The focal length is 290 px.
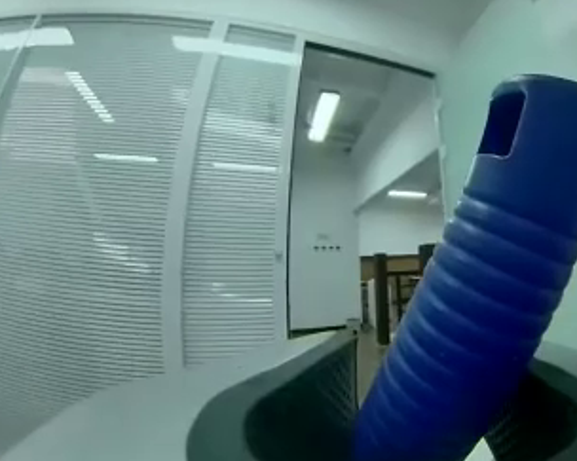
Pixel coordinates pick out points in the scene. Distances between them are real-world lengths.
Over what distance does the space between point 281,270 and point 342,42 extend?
1.326 m

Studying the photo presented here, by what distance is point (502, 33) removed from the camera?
0.879 m

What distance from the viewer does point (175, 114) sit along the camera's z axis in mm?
1394

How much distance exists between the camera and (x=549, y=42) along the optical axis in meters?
0.636

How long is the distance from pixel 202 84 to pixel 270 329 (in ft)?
3.998

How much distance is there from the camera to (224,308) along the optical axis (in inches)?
52.68

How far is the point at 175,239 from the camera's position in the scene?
134.1 centimetres

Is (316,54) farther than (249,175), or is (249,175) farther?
(316,54)

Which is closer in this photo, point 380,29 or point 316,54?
point 380,29

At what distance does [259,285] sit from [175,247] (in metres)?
0.400

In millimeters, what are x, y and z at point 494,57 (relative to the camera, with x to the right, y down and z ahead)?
(926, -840, 960)

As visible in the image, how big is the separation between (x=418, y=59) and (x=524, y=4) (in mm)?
834

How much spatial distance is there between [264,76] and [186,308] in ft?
3.846

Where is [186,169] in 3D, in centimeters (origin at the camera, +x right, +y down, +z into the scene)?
(-47.7, -26.6, 137.4)

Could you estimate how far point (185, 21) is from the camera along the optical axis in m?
1.436

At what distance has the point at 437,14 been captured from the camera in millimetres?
1570

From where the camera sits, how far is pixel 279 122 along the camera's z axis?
142.7cm

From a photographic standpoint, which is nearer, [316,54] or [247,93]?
[247,93]

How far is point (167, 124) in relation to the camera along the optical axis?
138.8 cm

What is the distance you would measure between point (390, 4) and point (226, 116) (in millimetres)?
1372

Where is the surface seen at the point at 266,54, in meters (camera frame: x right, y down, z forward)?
(-0.177, -0.943, 1.451)
